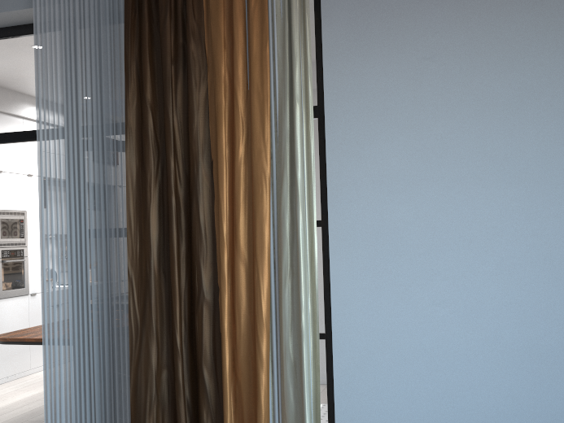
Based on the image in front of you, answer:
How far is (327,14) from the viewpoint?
309 centimetres

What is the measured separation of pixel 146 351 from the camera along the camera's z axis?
306 centimetres

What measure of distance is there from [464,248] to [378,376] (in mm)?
634

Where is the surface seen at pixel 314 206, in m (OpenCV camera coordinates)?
(0.13, -0.02, 3.02)

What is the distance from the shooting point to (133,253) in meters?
3.09

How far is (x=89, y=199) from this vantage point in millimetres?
3294

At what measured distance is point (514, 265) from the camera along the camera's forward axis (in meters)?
2.88

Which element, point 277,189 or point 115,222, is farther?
point 115,222

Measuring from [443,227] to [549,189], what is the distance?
0.42 metres

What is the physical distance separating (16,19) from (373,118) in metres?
1.91

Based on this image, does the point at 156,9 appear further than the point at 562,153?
Yes

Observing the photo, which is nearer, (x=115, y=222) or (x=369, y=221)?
(x=369, y=221)

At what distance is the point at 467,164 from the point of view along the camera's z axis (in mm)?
2939

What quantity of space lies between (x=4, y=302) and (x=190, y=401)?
5597 millimetres

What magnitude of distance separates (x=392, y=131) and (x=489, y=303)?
796 millimetres

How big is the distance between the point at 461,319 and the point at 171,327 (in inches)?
48.0

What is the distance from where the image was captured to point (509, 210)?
2.89 meters

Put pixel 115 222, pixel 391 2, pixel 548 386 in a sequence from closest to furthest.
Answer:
1. pixel 548 386
2. pixel 391 2
3. pixel 115 222

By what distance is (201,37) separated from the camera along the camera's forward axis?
315 centimetres

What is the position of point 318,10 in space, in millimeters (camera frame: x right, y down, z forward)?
(165, -912, 3318)

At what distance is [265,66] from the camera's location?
3.07 meters

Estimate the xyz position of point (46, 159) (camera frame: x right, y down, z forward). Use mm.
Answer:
(-1113, -245, 3369)

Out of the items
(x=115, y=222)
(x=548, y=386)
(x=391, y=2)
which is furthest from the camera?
(x=115, y=222)
